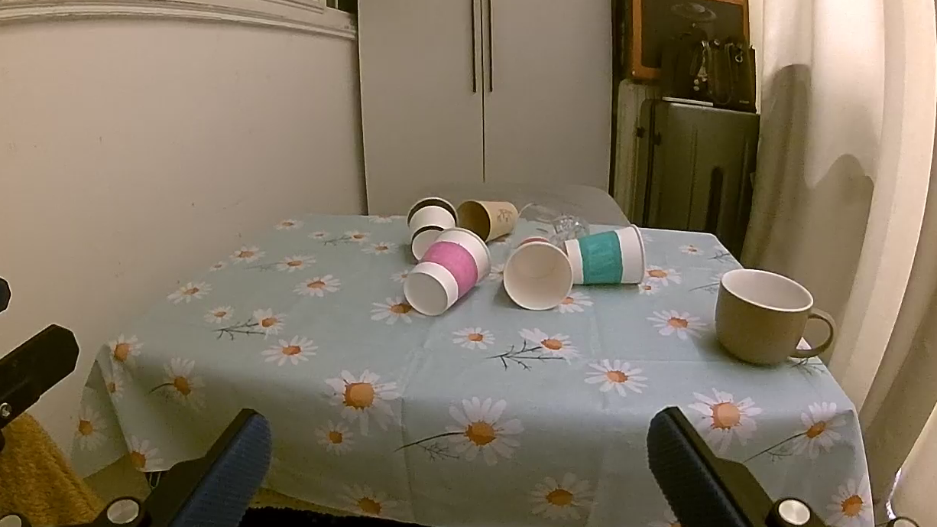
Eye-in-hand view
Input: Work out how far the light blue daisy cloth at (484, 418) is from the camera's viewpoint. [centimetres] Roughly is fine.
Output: Approx. 36 centimetres
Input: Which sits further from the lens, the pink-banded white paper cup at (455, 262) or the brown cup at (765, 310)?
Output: The pink-banded white paper cup
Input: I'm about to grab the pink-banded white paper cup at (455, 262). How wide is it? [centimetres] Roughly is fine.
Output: Approx. 6 centimetres
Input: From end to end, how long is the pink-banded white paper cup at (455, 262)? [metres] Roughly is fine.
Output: Approx. 0.11 metres
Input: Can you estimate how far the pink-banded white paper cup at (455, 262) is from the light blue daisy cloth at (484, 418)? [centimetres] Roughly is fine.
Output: Approx. 19 centimetres
